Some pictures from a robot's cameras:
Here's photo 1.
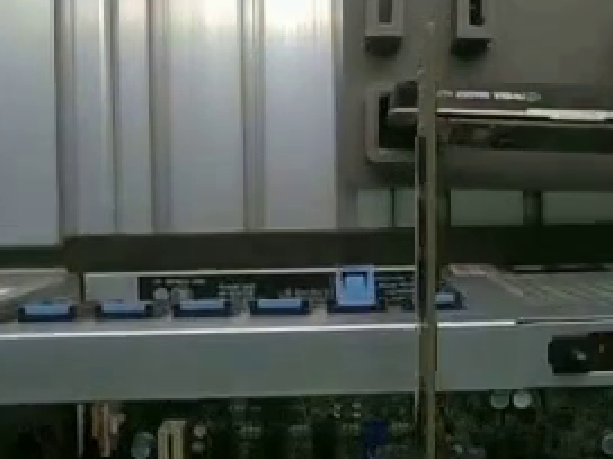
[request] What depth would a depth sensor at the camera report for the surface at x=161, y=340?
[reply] 21.5 centimeters
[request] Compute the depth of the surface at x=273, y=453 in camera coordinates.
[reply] 36.7 centimeters
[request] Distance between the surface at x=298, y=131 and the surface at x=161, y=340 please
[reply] 17.7 centimeters
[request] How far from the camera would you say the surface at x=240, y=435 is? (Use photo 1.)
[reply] 36.8 centimeters
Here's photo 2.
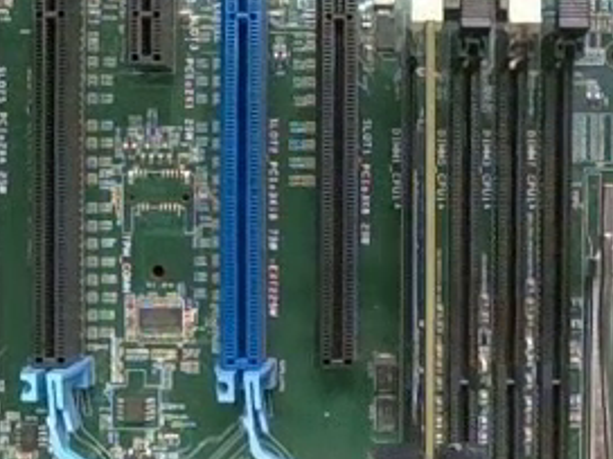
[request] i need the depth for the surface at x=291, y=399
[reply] 20.1 centimeters
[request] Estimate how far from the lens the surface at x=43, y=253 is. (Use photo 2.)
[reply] 19.5 centimeters
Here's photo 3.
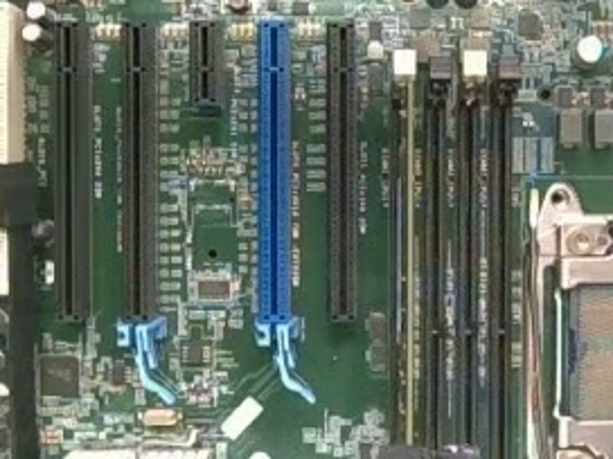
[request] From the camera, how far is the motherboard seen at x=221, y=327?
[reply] 27.7 centimeters
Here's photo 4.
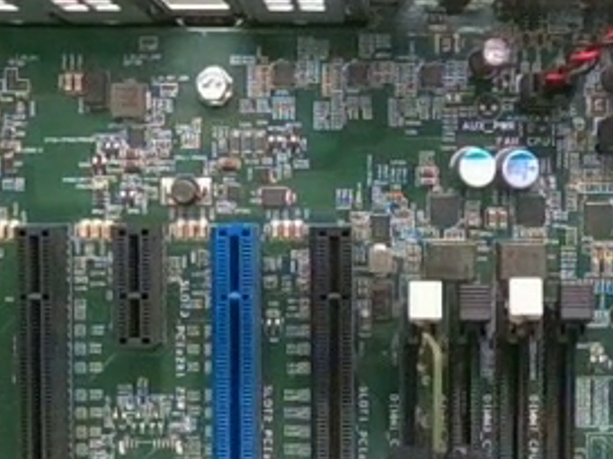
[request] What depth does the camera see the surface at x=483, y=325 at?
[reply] 17.5 centimeters
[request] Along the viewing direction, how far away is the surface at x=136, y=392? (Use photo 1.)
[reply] 21.6 centimeters
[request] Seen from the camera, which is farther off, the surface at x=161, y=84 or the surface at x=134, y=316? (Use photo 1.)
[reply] The surface at x=161, y=84
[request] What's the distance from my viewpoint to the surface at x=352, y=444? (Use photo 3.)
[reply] 27.6 centimeters
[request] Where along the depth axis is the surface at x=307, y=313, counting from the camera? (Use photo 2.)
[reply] 20.0 centimeters
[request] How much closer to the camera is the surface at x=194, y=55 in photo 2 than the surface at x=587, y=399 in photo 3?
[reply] 7.0 centimeters
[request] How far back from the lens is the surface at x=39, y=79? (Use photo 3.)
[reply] 27.6 centimeters
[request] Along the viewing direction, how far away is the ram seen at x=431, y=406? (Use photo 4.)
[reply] 18.9 centimeters
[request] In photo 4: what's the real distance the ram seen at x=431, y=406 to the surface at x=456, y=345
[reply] 1.4 centimeters
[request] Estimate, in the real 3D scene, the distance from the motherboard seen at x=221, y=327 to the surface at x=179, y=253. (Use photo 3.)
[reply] 2.6 centimeters
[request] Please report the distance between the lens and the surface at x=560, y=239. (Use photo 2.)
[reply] 19.4 centimeters
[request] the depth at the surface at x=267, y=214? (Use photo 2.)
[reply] 19.9 centimeters
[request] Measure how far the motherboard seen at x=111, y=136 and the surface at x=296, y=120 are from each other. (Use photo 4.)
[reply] 4.0 centimeters
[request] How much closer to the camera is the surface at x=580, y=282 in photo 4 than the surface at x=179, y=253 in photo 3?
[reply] 10.2 centimeters
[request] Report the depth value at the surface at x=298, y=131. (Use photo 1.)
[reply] 37.6 centimeters
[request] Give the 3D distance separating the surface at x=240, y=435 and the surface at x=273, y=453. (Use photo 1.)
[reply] 1.6 centimeters
